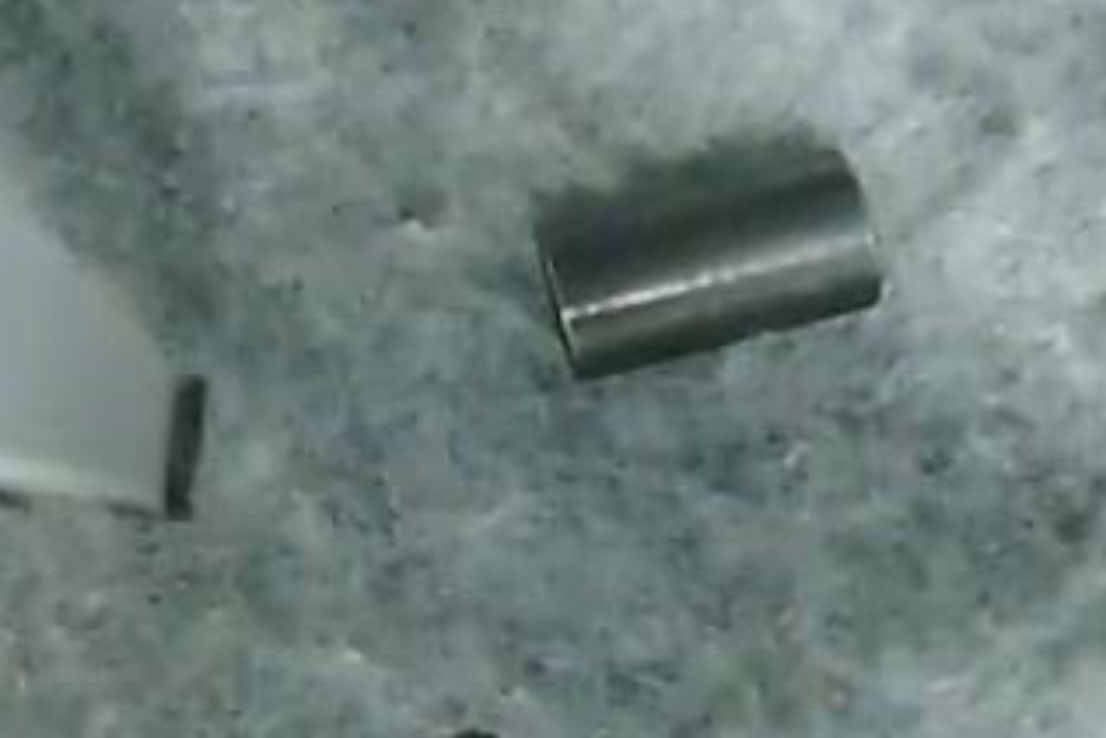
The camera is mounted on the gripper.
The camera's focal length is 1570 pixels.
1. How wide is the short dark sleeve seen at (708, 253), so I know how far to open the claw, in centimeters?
3.4 centimeters
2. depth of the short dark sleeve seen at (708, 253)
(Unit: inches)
6.4 inches
